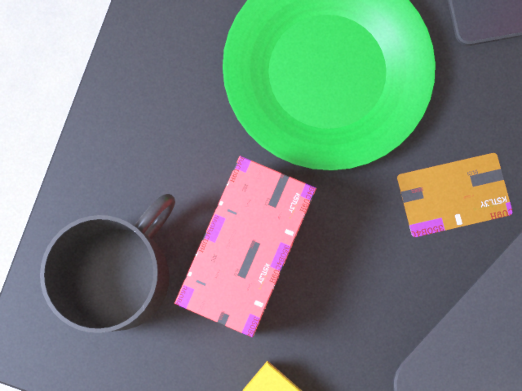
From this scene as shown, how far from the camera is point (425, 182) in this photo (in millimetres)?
728

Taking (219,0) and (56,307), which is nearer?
(56,307)

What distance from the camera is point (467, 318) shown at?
70.4 centimetres

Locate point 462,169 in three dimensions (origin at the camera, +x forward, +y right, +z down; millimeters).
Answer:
(730, 168, -22)

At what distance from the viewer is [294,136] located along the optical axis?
0.724 m

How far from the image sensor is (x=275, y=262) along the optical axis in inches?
25.39

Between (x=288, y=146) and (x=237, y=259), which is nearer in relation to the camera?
(x=237, y=259)

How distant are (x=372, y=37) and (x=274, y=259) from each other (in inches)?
8.75

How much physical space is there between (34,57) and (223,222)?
0.839 meters

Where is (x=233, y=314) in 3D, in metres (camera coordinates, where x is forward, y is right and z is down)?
(0.640, -0.020, 0.087)

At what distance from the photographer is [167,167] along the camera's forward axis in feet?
2.401

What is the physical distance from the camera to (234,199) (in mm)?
651

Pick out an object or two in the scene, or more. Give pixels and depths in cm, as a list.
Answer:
- plate (329, 77): 73.8 cm
- box (245, 246): 64.7 cm

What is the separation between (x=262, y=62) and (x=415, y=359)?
0.275 metres

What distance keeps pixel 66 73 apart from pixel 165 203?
2.552 ft

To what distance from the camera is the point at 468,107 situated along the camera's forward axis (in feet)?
2.420

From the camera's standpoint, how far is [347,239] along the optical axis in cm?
72.3
